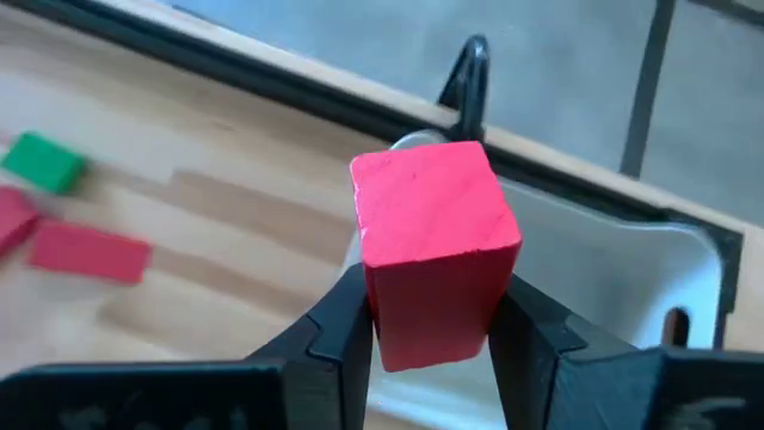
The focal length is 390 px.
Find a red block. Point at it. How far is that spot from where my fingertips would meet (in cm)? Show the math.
Where the fingertips would meet: pixel (426, 281), depth ≈ 10.9 cm
Red block: pixel (432, 244), depth ≈ 7.1 cm
Forward = object depth - fingertip depth = 7.1 - 10.9 = -3.8 cm
Right of the fingertips ≈ -0.3 cm
Down from the fingertips ≈ -1.3 cm
Straight-line distance = √(forward² + right² + down²) = √((-3.8)² + (-0.3)² + (-1.3)²) = 4.0 cm
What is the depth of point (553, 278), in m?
0.28
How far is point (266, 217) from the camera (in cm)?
27.6
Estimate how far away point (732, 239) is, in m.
0.28
